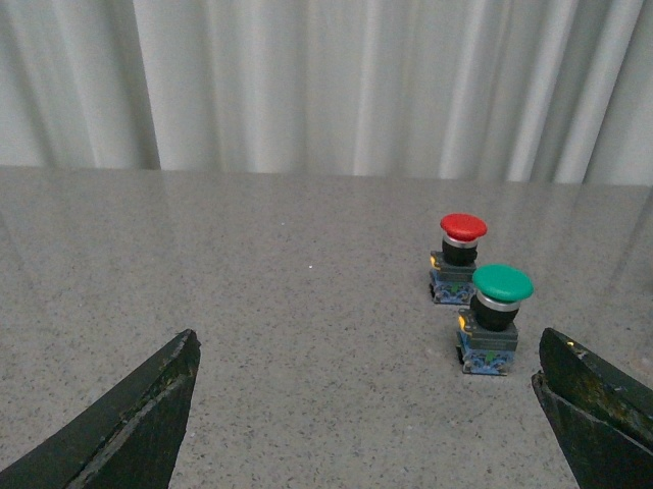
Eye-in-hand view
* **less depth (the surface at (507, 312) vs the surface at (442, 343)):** The surface at (507, 312)
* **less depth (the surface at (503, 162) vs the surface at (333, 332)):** The surface at (333, 332)
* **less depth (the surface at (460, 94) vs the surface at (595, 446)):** The surface at (595, 446)
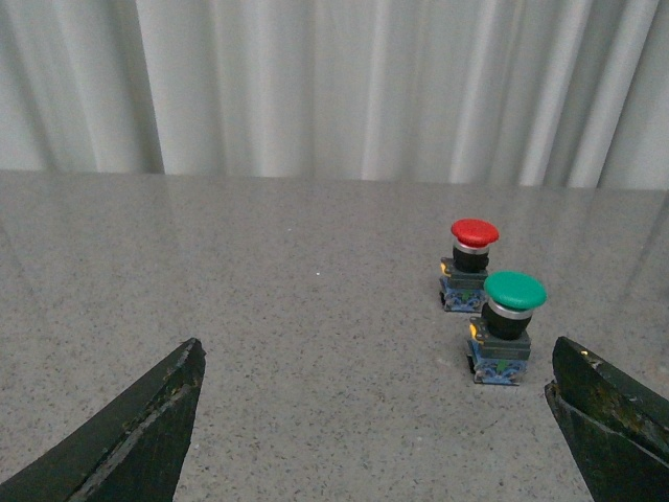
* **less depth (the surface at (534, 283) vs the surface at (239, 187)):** The surface at (534, 283)
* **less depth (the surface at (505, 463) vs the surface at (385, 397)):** The surface at (505, 463)
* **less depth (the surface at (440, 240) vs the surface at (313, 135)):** The surface at (440, 240)
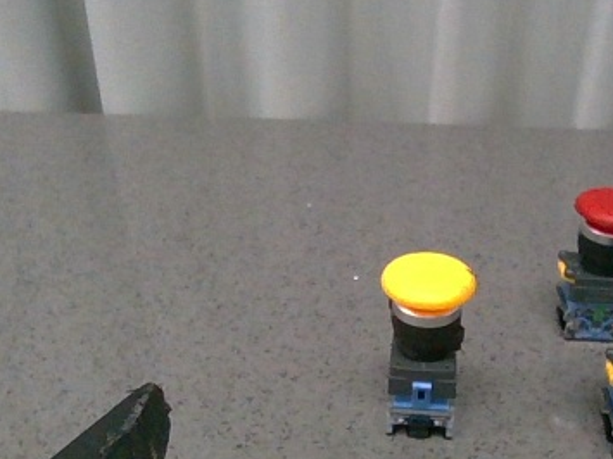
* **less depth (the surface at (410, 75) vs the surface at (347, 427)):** The surface at (347, 427)
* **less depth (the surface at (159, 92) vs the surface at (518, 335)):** The surface at (518, 335)
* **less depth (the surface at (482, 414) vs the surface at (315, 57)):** The surface at (482, 414)
